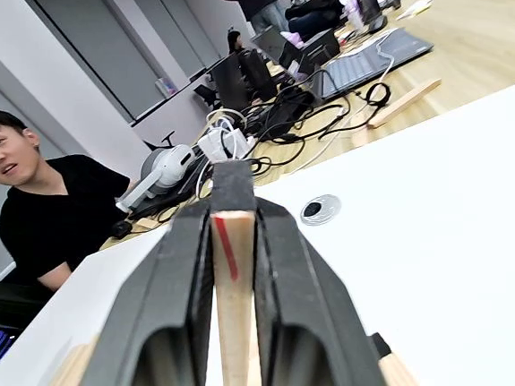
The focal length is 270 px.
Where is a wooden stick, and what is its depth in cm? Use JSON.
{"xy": [391, 110], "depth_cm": 45.5}
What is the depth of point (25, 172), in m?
0.781
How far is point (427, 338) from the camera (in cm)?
18.8
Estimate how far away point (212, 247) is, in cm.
8.2
